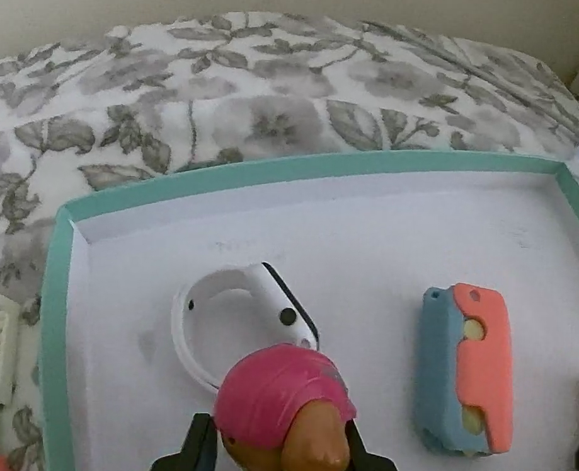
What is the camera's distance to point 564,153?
0.886 feet

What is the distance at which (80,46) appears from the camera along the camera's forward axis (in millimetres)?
316

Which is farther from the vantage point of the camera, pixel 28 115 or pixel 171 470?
pixel 28 115

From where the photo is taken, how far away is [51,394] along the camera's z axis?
114 mm

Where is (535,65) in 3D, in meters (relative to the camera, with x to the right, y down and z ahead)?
(0.291, -0.224, 0.369)

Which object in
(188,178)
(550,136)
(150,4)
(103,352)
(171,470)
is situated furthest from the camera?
(150,4)

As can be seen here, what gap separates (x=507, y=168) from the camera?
0.209m

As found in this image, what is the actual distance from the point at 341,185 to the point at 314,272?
1.91 inches

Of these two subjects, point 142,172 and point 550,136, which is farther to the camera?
point 550,136

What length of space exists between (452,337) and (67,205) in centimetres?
17.6

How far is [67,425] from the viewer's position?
11.4 centimetres

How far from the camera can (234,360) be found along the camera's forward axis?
15.0 cm

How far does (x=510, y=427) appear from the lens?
12.1 centimetres

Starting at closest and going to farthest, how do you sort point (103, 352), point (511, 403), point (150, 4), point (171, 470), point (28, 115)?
point (171, 470) < point (511, 403) < point (103, 352) < point (28, 115) < point (150, 4)

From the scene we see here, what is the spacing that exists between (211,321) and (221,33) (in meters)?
0.275

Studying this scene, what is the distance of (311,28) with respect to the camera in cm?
33.1

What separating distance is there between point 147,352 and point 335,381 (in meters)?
0.089

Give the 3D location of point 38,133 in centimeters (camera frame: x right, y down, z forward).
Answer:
(-16.4, -7.9, 21.7)

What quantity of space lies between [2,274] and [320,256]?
6.71 inches

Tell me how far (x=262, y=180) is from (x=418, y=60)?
0.228 metres

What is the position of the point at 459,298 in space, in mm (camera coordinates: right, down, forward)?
(72, 24, 151)

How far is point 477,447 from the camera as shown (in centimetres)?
11.7

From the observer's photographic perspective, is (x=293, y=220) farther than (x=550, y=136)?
No
